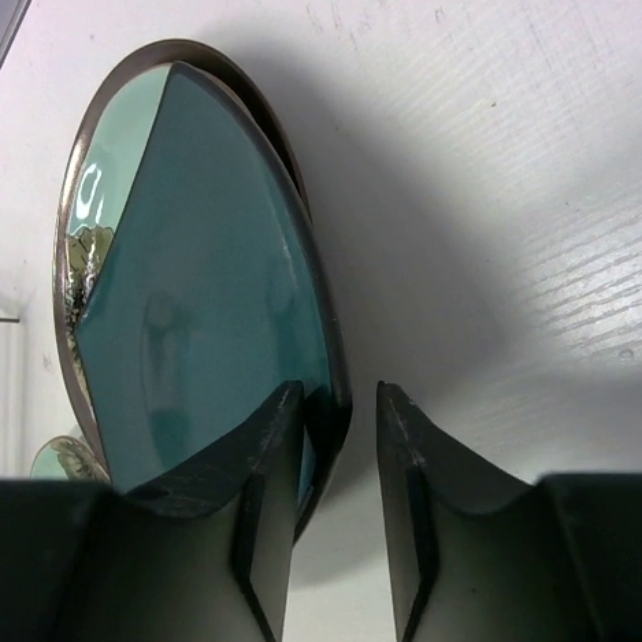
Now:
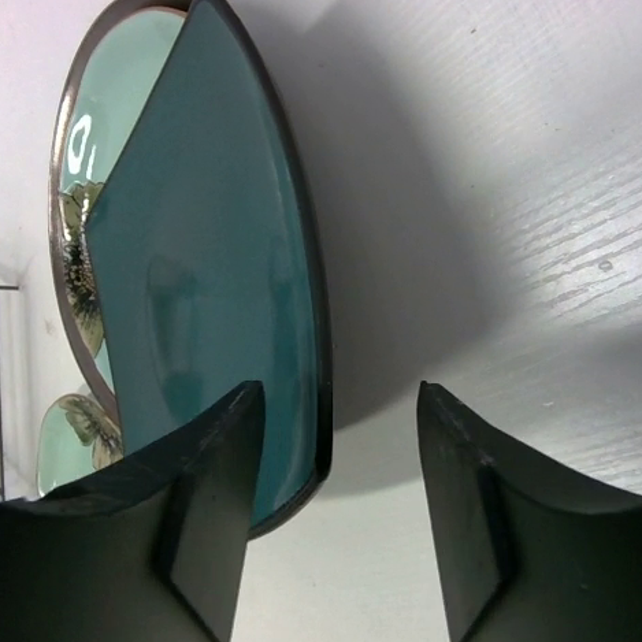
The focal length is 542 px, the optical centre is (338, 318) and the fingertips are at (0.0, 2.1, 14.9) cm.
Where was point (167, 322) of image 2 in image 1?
[161, 359]
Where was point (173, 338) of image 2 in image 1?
[165, 375]
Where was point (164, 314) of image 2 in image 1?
[158, 350]
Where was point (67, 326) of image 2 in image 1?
[64, 368]
